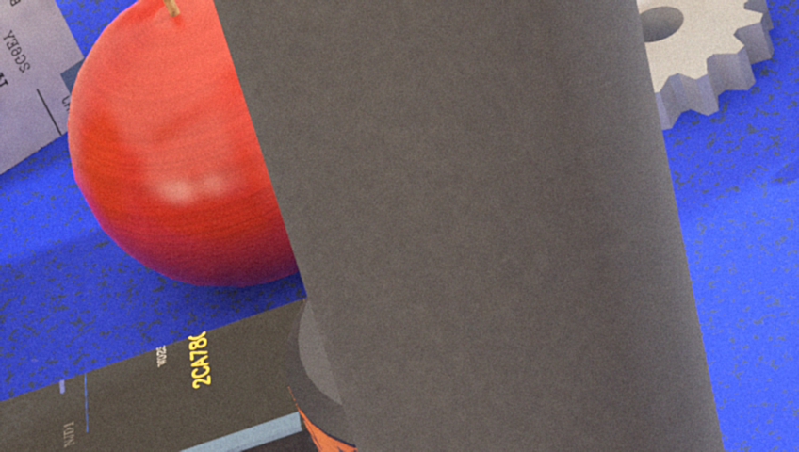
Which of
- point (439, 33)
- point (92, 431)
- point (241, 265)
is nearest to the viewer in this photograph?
point (439, 33)

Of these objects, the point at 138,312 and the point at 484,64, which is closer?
the point at 484,64

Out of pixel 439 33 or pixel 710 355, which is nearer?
pixel 439 33

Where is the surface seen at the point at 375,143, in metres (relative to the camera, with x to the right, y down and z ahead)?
(-0.003, -0.009, 0.303)

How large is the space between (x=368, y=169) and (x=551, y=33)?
0.027 metres

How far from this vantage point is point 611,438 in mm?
337

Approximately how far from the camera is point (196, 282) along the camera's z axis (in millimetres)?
670

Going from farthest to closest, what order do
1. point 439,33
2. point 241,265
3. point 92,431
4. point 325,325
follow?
point 241,265 → point 92,431 → point 325,325 → point 439,33

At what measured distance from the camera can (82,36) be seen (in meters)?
0.809

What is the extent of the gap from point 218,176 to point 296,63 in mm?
341

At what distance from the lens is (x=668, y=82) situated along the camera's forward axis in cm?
67.8

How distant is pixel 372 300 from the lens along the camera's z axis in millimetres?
323

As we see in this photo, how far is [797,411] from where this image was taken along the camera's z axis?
1.942ft

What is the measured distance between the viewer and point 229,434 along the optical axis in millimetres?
595

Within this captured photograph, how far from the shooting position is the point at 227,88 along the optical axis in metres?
0.639

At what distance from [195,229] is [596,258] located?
33.6cm

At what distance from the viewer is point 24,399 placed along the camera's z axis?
2.061 ft

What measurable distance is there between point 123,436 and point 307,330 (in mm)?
144

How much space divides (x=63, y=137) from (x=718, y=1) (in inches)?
7.85

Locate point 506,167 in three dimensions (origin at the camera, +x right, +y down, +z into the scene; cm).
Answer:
(1.2, -0.7, 30.6)

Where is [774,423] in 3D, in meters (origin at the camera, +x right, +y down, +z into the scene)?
(0.084, 0.044, 0.592)

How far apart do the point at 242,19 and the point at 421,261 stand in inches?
1.44

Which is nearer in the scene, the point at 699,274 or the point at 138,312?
the point at 699,274
